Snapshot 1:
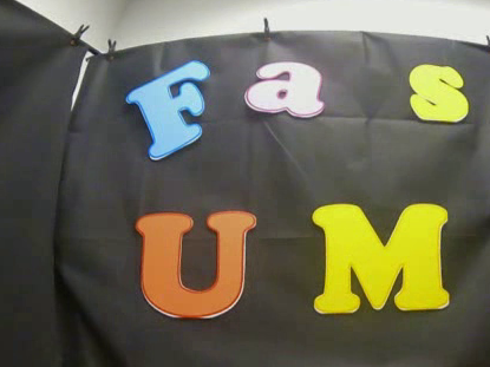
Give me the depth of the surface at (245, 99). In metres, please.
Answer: 1.090m
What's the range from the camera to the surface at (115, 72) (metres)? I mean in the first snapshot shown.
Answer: 1.256m
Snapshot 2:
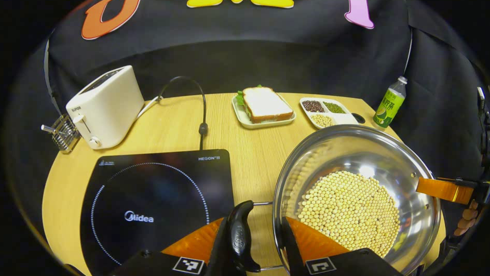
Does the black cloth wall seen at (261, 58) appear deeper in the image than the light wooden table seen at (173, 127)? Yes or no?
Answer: Yes
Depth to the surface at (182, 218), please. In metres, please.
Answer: 0.166m
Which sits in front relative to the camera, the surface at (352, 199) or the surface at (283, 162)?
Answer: The surface at (352, 199)
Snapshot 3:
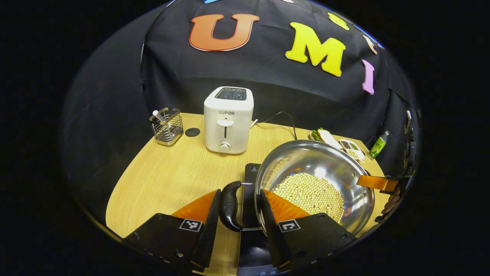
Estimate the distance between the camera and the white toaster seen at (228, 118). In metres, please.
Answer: 0.256m
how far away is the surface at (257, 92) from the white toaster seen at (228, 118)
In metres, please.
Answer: 0.311m
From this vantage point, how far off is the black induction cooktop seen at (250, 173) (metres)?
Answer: 0.238m
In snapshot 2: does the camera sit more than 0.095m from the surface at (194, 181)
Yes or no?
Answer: Yes
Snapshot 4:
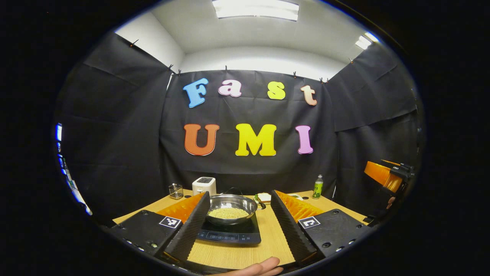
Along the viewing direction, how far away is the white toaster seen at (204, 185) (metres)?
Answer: 0.626m
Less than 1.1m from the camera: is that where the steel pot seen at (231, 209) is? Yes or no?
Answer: Yes
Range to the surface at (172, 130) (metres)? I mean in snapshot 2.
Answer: 0.358m
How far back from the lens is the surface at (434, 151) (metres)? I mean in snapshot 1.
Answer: 0.924m
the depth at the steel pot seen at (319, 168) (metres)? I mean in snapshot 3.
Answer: 0.231m
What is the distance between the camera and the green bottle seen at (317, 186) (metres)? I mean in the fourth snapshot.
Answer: 0.639m
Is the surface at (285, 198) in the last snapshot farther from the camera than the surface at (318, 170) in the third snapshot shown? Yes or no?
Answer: No
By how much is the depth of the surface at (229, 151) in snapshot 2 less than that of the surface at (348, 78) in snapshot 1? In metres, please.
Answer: 0.756m
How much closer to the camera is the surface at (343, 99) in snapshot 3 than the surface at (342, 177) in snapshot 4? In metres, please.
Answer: 0.339m
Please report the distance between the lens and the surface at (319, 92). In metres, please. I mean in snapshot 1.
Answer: 1.062m
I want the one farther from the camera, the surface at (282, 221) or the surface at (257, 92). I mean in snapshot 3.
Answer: The surface at (257, 92)
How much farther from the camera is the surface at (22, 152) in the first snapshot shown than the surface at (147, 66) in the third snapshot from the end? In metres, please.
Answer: 0.480m
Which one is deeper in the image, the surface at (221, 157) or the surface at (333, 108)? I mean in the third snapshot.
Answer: The surface at (333, 108)
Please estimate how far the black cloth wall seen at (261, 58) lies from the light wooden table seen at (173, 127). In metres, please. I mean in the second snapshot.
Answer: 0.371m
